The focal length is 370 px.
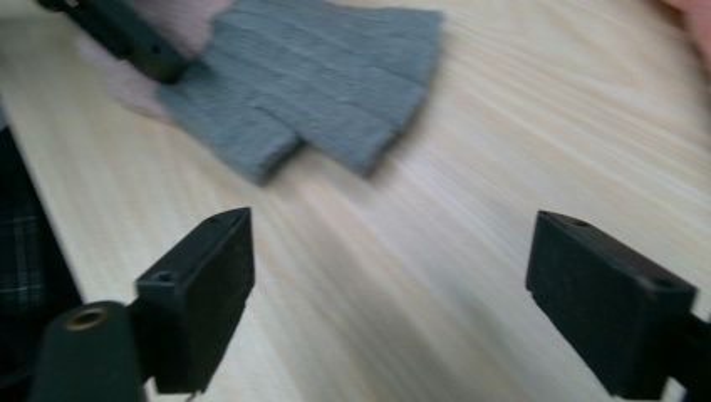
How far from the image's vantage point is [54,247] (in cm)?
27.0

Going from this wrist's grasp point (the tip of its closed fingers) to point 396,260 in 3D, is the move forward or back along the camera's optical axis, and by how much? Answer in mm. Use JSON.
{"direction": "forward", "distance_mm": 26}

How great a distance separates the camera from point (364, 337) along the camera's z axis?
0.418 ft

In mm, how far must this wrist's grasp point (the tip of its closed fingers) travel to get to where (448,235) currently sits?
39

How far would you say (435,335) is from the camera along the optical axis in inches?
4.89

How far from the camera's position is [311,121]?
166mm

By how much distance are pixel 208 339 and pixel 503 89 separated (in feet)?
0.521

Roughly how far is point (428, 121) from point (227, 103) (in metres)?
0.099

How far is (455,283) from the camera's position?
0.431ft

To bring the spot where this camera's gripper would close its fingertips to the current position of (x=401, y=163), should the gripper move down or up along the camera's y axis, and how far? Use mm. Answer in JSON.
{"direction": "up", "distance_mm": 23}

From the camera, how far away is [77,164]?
0.187 m

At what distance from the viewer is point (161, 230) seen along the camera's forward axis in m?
0.160

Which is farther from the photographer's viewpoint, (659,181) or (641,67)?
(641,67)

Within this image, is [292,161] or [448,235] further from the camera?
[292,161]

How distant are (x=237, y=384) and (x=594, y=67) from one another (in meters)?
0.200

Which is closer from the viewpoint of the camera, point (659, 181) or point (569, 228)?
point (569, 228)

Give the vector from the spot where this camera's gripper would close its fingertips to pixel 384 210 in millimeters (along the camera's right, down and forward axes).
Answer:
(3, -3, 36)

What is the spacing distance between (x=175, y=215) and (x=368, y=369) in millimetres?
107

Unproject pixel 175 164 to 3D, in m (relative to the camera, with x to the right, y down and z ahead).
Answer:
(-0.087, -0.017, 0.176)

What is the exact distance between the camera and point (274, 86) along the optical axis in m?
0.181

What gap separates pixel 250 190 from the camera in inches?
6.40

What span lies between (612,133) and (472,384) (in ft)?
0.381

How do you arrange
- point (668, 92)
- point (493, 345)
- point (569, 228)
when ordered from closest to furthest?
point (569, 228) < point (493, 345) < point (668, 92)

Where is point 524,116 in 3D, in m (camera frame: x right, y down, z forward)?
(0.074, -0.037, 0.160)

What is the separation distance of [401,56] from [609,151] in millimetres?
100

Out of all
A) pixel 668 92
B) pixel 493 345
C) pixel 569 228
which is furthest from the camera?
pixel 668 92

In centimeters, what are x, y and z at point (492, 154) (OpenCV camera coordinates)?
(5.8, -1.9, 15.3)
